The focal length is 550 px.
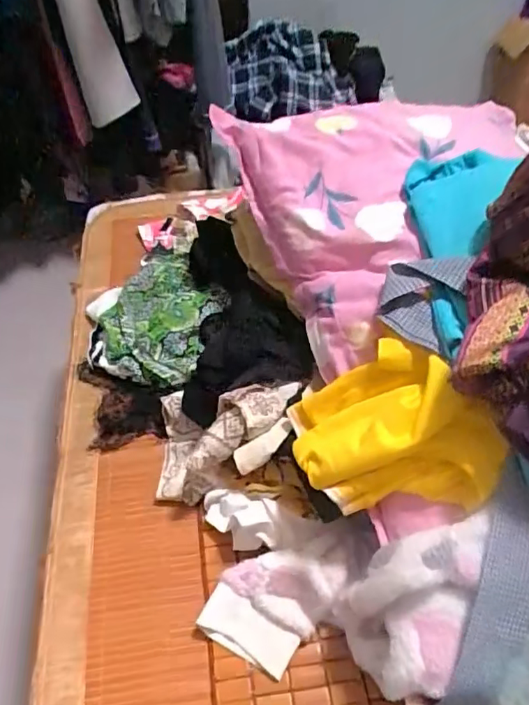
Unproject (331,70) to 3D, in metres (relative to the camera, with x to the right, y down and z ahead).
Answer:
(0.197, -0.831, 1.622)

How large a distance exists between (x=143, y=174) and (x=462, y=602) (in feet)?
5.860

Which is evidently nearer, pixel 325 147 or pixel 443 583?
pixel 443 583

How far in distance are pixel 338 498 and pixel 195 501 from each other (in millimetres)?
207

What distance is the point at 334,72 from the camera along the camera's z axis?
164.3 cm

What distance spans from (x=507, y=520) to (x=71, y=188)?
4.526 feet

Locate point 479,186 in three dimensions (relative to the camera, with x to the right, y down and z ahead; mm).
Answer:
(212, -164, 542)

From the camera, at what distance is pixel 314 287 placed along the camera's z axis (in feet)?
1.985

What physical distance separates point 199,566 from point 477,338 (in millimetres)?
377

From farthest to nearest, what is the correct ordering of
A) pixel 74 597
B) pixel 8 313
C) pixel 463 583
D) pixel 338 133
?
pixel 8 313 > pixel 338 133 > pixel 74 597 > pixel 463 583

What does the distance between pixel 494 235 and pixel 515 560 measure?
0.265 meters

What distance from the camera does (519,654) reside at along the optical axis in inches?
15.88

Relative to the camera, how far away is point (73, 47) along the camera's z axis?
109.4 cm

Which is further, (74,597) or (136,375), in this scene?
(136,375)

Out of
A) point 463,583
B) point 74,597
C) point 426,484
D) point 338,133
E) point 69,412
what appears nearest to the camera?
point 463,583

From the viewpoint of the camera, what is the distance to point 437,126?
25.41 inches

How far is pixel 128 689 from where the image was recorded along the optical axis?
52.2 centimetres

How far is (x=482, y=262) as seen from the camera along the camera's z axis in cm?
47.2

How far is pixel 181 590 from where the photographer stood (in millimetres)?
581

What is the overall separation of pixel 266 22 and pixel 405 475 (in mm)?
1743

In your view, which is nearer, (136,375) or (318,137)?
(318,137)

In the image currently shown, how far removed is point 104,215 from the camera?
98.1 cm

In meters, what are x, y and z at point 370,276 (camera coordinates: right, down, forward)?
(0.109, -0.078, 0.564)
